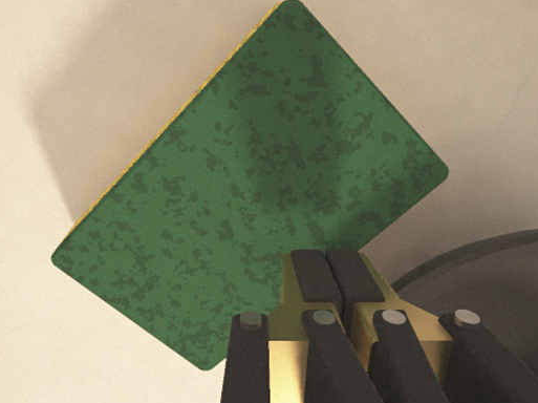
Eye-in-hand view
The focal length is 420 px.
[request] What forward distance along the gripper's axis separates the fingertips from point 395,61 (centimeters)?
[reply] 4
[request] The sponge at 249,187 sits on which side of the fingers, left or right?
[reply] left
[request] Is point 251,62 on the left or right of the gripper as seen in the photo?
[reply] left
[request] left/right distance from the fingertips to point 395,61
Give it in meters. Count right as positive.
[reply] 0.03
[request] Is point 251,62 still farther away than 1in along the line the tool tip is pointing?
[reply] no
